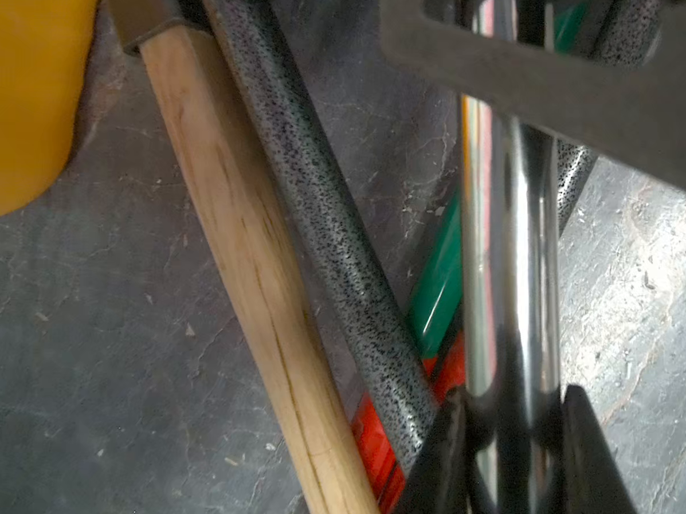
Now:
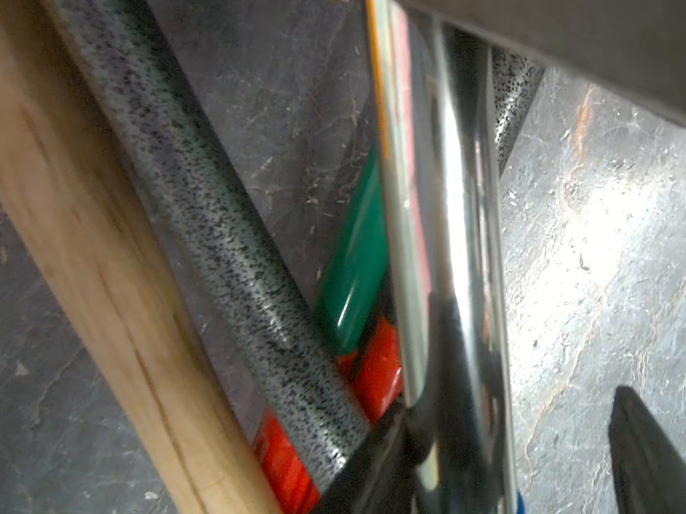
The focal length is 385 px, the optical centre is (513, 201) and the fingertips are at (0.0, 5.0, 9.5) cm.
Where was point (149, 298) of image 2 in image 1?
[287, 293]
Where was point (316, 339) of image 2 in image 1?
[407, 343]
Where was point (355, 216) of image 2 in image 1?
[442, 240]
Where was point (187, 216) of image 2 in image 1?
[319, 235]
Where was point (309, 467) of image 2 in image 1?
[397, 452]
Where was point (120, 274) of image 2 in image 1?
[269, 273]
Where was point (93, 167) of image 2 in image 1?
[257, 191]
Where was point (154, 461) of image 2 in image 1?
[279, 422]
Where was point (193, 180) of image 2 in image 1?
[324, 207]
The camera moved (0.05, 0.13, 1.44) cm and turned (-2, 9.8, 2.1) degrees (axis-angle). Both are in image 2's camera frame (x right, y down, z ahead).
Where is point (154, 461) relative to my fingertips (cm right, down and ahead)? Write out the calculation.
In image 1: (279, 422)
Lens distortion: small
With the camera's turn undone = (279, 422) rotated by (2, -9.8, -2.1) degrees = (193, 442)
Parallax in x = 193 - 154 = 39 px
Pixels from centre = 193 - 513 = -320 px
Depth = (focal length * move right - pixels from centre * move ahead) / parallax = (385 * 0.05 - (-320) * 1.44) / 39 = (19.25 - (-460.8)) / 39 = 480.05 / 39 = 12.3 cm
Right of the camera: about -11.5 cm
Down from the camera: about 7.8 cm
Offset = (right, down, depth) - fingertips = (-11.5, 7.8, 12.3) - (0.0, 5.0, 9.5) = (-11.5, 2.8, 2.8) cm
Between the fingers? no
